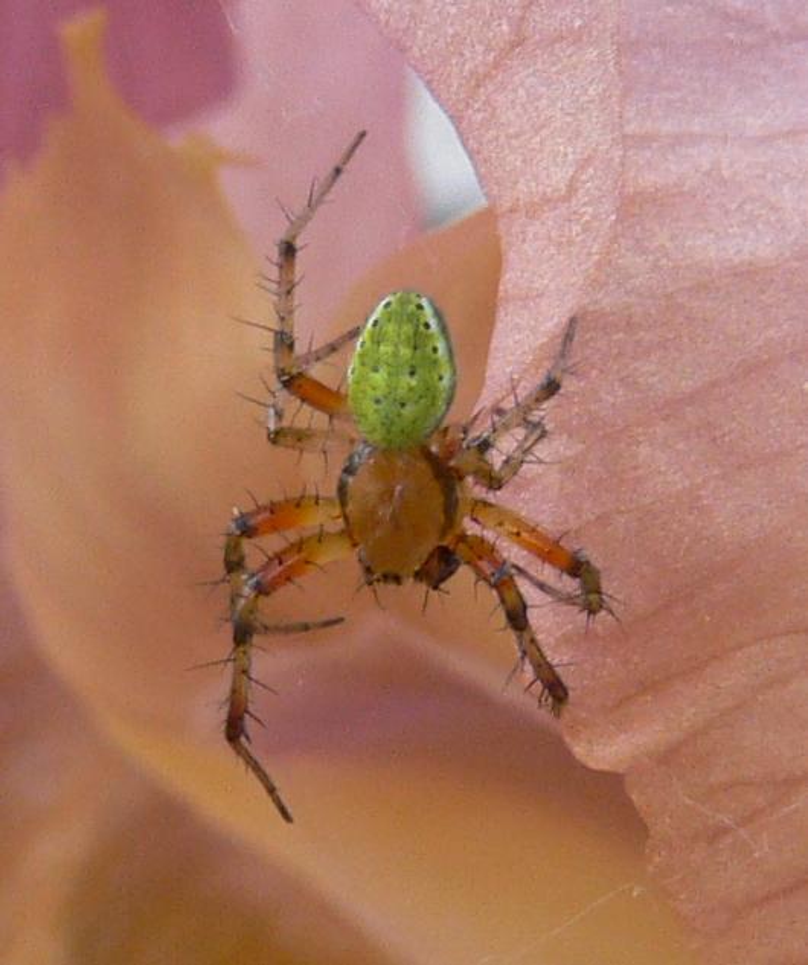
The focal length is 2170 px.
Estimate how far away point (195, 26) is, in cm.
3.8
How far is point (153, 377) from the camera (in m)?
0.039
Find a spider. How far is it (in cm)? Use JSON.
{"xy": [389, 479], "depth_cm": 3.4}
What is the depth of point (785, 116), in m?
0.030
